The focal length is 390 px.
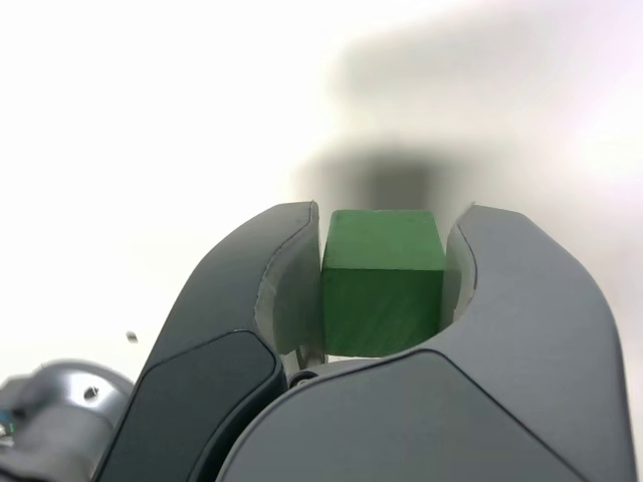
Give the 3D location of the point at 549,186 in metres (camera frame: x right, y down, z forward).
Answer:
(0.133, -0.032, 0.225)

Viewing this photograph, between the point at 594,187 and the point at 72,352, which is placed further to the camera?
the point at 72,352

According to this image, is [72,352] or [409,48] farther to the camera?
[72,352]

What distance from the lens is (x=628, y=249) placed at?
0.796 feet

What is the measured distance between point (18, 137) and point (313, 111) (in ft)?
0.563

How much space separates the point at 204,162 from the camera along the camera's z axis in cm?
22.7

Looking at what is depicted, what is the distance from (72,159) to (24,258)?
0.302ft

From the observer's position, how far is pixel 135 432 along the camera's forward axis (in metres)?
0.061

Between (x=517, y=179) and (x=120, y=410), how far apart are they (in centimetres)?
34.2

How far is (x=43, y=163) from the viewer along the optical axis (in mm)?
232

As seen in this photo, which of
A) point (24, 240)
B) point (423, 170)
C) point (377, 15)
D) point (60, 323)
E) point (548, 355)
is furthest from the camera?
point (60, 323)

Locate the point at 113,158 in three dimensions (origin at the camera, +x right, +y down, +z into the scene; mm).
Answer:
(-120, -49, 228)

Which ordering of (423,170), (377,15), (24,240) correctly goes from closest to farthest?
(377,15)
(423,170)
(24,240)

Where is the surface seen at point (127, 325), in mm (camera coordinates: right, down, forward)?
(-145, 64, 295)

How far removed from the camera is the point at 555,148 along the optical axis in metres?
0.213

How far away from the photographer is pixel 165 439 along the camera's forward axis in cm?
5.9

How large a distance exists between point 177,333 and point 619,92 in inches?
9.34

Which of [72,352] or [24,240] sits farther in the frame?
[72,352]

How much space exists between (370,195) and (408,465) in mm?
193

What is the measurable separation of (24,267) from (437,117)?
28.9cm

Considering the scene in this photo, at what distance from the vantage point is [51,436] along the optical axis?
28.8cm

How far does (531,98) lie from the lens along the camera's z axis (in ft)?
0.660

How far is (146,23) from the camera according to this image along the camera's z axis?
0.192 meters
